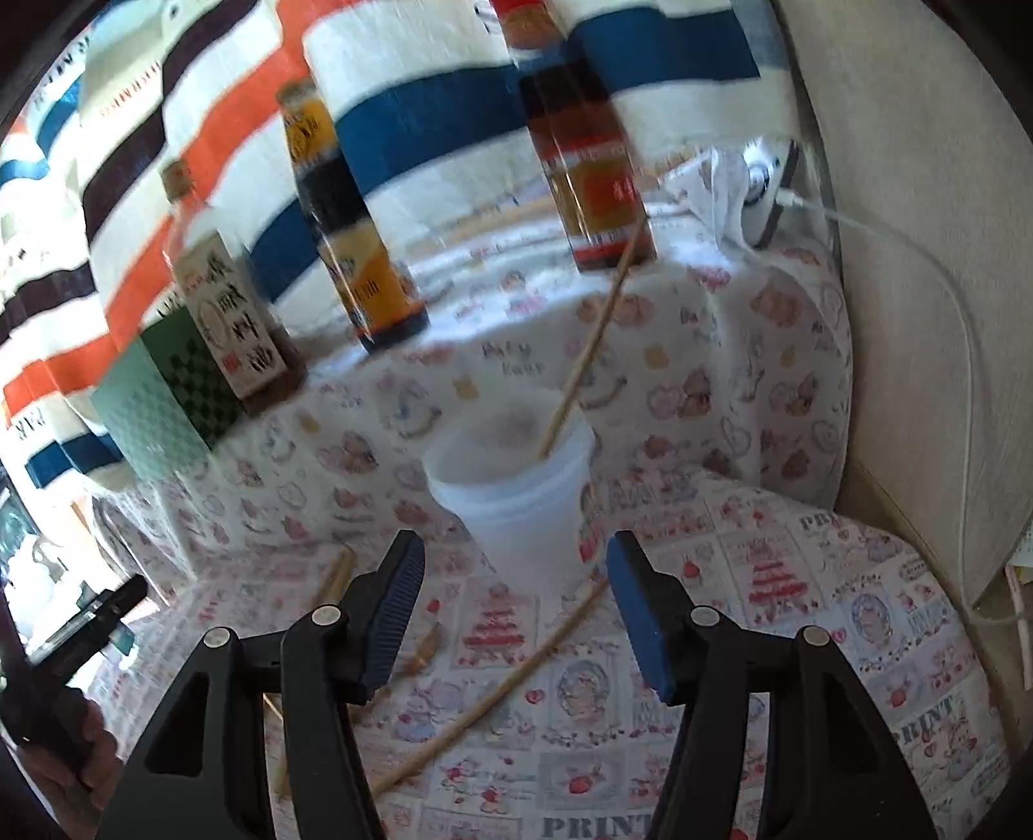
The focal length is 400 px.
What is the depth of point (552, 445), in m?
0.199
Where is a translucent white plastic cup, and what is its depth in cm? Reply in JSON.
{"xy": [532, 514], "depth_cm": 19.9}
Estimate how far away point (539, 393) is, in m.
0.256
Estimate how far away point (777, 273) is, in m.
0.203
